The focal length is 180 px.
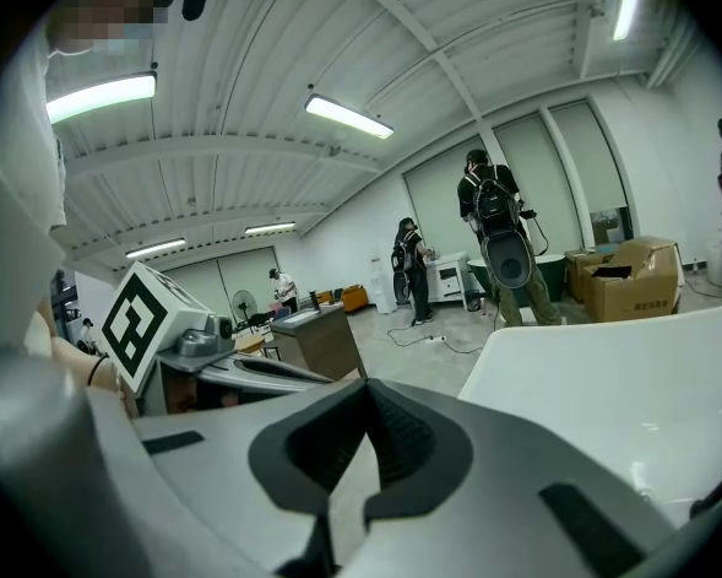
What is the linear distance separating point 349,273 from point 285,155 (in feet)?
11.25

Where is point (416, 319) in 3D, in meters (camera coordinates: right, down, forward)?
(0.884, 0.493, 2.876)

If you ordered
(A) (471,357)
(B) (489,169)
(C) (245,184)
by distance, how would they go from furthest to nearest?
1. (C) (245,184)
2. (A) (471,357)
3. (B) (489,169)

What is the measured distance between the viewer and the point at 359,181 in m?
3.86

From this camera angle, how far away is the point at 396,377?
1658 mm

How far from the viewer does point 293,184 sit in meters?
3.35

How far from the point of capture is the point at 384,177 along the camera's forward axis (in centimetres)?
366.7

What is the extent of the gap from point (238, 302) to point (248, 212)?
244.7 cm

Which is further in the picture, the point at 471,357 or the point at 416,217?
the point at 416,217

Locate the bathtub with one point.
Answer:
(634,394)

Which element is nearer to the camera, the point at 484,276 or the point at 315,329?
the point at 315,329

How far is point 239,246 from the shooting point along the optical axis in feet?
16.26

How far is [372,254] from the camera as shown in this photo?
14.652 ft

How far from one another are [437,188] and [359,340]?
309.8 cm

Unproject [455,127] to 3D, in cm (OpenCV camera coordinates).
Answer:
(150.2, -261.5, 221.2)

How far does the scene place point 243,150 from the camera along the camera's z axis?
1716 mm

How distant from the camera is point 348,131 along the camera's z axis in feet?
7.43

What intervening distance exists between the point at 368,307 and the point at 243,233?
13.735 feet
